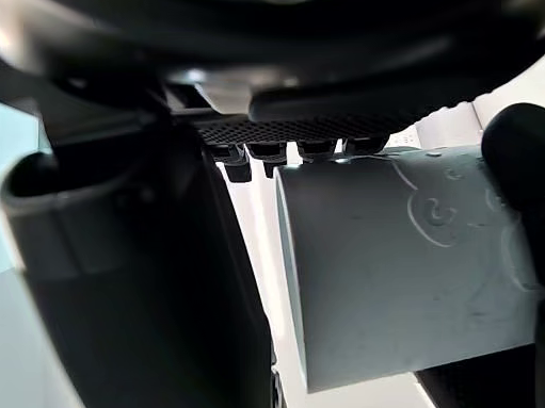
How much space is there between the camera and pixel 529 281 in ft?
0.246

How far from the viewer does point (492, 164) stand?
8.3 cm

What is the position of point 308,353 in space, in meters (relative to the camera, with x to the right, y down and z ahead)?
(0.009, 0.036, 0.075)

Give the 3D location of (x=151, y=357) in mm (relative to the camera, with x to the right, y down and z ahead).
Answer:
(-18, 23, 50)

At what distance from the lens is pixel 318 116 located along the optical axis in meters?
0.063

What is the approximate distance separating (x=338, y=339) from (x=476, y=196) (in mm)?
51

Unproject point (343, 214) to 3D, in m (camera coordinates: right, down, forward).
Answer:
(0.017, 0.003, 0.077)

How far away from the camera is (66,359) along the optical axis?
0.050 meters

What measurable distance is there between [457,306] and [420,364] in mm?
17

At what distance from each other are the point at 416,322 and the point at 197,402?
0.172 ft

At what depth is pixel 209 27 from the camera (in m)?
0.044

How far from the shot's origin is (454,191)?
0.258 feet

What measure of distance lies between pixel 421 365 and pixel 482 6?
0.076 metres

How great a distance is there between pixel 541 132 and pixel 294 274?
0.070 m

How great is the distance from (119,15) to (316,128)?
0.041 metres

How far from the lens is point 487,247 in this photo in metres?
0.076

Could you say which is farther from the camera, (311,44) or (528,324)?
(528,324)

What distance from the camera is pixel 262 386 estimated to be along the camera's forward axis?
64mm

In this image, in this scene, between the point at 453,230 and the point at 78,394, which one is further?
the point at 453,230

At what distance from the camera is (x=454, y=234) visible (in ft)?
0.251

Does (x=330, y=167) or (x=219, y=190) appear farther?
(x=330, y=167)
